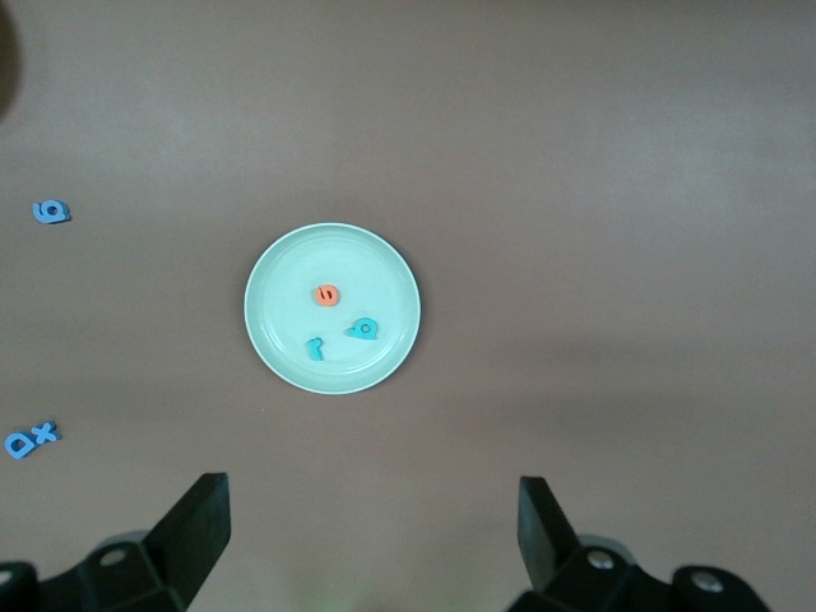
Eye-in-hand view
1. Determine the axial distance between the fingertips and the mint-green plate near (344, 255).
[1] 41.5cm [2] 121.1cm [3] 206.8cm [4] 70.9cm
[1] 41.5cm
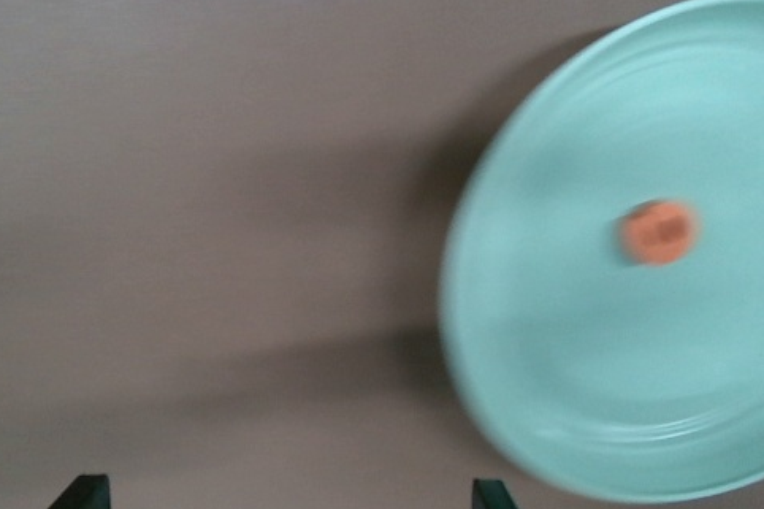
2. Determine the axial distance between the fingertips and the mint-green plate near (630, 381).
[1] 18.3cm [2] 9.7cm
[2] 9.7cm
